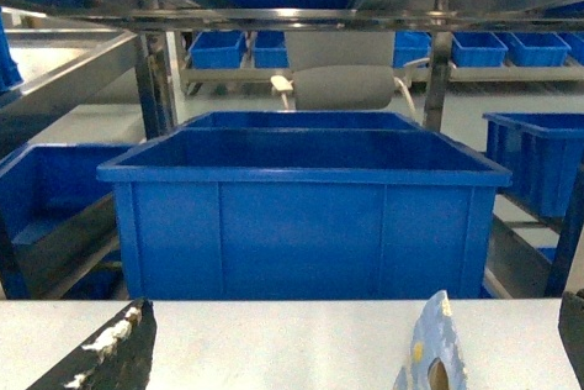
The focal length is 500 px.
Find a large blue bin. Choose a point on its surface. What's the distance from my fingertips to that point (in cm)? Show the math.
Where the fingertips would meet: pixel (364, 313), depth ~ 10.0 cm
Large blue bin: pixel (232, 214), depth ~ 56.8 cm
Ahead = object depth - fingertip depth = 56.8 - 10.0 = 46.8 cm
Right of the fingertips ~ -11.0 cm
Down from the fingertips ~ -0.8 cm
Total distance = sqrt(ahead**2 + right**2 + down**2) = sqrt(46.8**2 + (-11.0)**2 + (-0.8)**2) = 48.1 cm
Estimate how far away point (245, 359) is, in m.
0.462
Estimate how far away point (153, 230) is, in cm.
57.3
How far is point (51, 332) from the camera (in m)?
0.484
